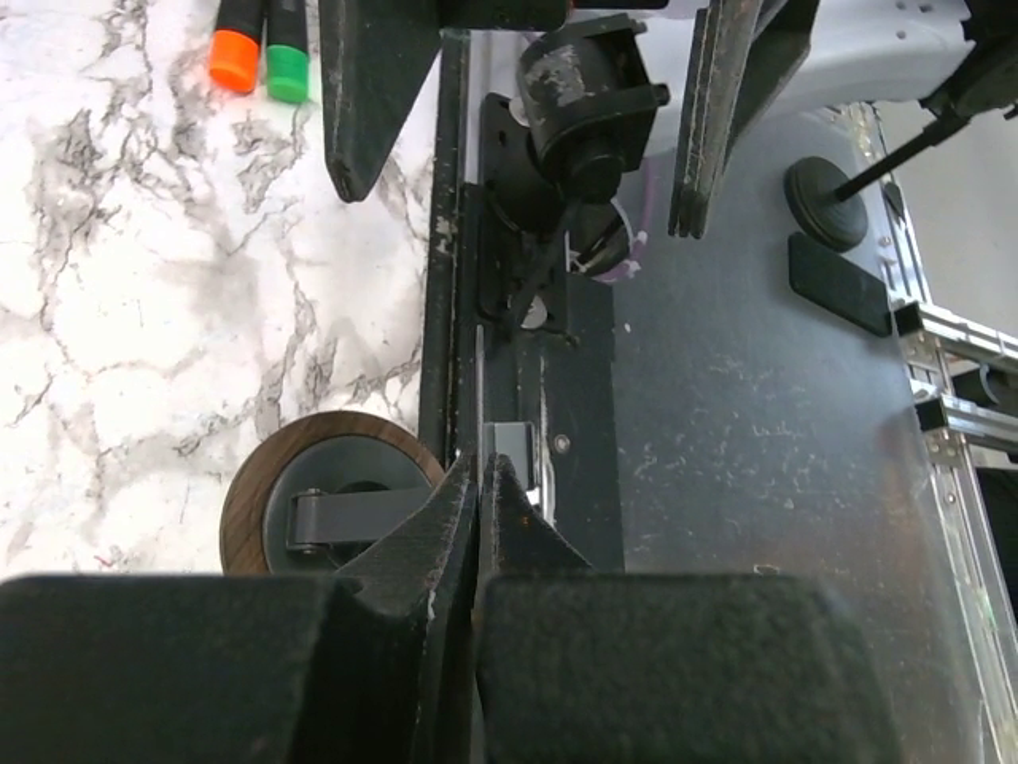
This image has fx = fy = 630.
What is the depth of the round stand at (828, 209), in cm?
67.9
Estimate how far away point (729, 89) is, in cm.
12.0
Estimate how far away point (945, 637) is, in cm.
55.1
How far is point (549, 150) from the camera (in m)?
0.357
